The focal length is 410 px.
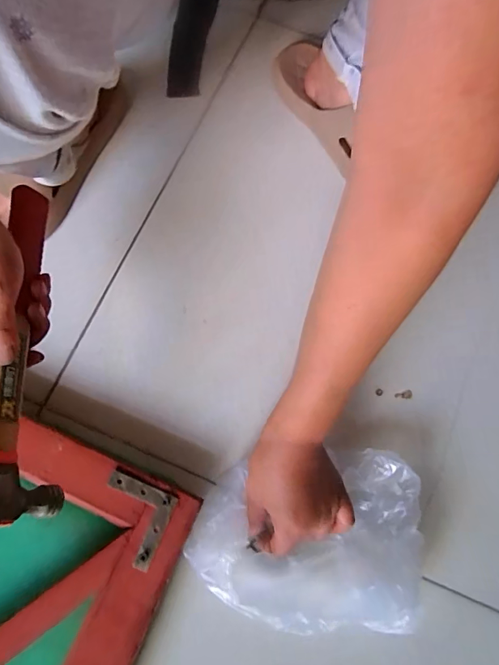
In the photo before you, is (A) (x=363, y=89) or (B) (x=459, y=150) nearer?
(B) (x=459, y=150)

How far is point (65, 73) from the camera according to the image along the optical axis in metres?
0.18

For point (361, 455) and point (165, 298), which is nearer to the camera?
point (361, 455)

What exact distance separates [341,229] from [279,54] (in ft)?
1.29

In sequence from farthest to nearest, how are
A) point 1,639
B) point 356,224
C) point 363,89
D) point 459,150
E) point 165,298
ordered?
point 165,298
point 1,639
point 356,224
point 363,89
point 459,150

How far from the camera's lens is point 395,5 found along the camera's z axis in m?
0.19

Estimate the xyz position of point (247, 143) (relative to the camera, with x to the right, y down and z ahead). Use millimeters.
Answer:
(-3, -255, 561)

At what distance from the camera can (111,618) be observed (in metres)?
0.35

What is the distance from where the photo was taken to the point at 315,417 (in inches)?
12.74

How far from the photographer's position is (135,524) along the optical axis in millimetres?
378

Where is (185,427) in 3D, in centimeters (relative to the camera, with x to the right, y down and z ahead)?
(-6.8, 10.1, 43.0)

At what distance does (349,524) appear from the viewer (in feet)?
1.22

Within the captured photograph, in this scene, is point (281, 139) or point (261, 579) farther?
point (281, 139)

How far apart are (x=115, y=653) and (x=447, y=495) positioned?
34.1 centimetres

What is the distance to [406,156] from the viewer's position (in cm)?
22.4

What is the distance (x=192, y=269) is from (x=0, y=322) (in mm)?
233

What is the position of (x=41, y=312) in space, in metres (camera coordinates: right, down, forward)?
(-0.182, -0.017, 0.356)

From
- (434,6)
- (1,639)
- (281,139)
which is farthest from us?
(281,139)

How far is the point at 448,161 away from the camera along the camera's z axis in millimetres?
216

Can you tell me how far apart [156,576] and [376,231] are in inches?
13.42

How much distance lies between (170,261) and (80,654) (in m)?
0.40

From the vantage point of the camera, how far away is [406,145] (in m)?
0.22

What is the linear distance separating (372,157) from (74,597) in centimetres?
42.6
